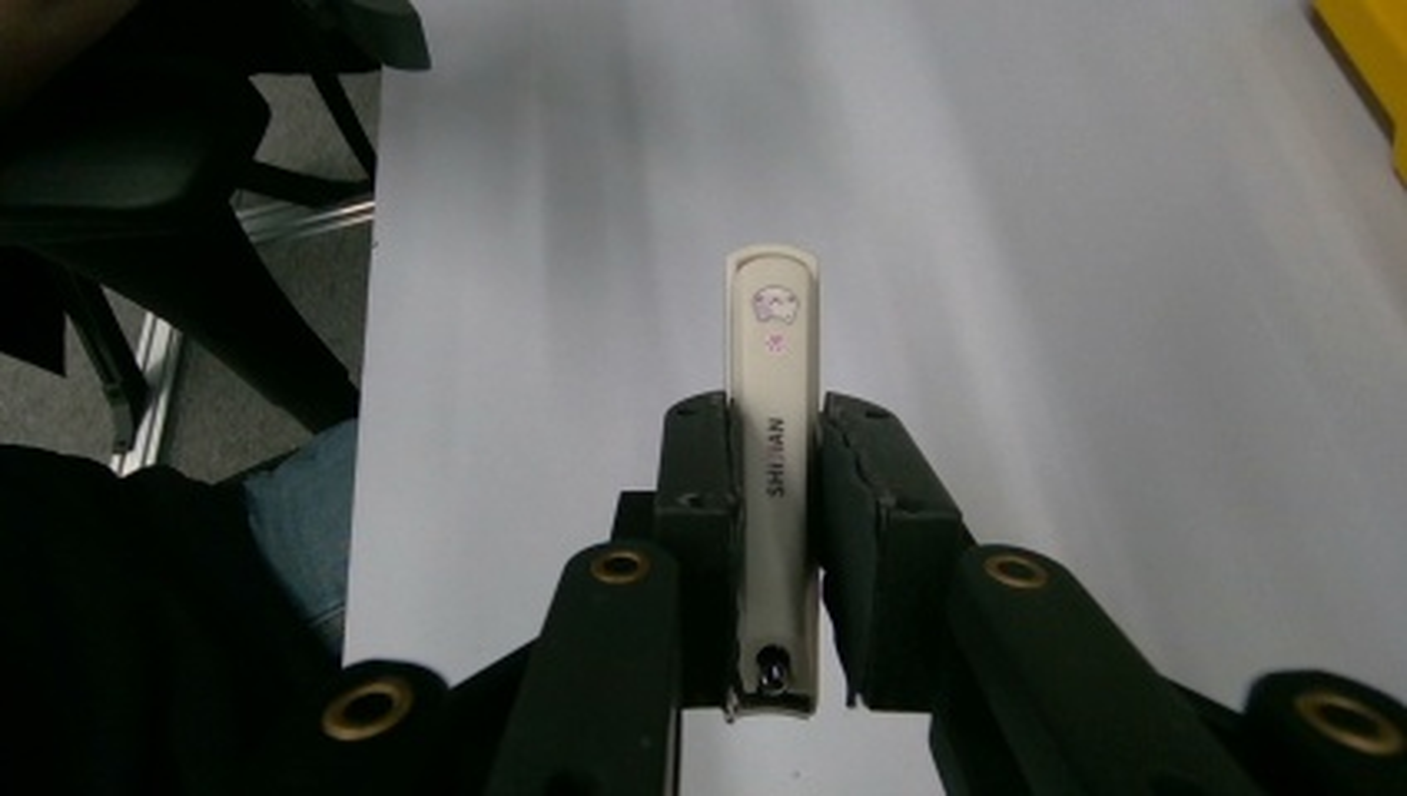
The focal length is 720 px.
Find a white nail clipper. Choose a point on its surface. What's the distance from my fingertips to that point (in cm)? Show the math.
Where the fingertips would meet: at (759, 439), depth ~ 11.2 cm
White nail clipper: at (774, 290), depth ~ 9.0 cm
Forward = object depth - fingertip depth = 9.0 - 11.2 = -2.2 cm
Right of the fingertips ~ 0.0 cm
Down from the fingertips ~ -2.0 cm
Straight-line distance = sqrt(forward**2 + right**2 + down**2) = sqrt((-2.2)**2 + 0.0**2 + (-2.0)**2) = 3.0 cm
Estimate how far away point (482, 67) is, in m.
0.309
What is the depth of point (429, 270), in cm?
27.1
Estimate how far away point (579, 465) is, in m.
0.232
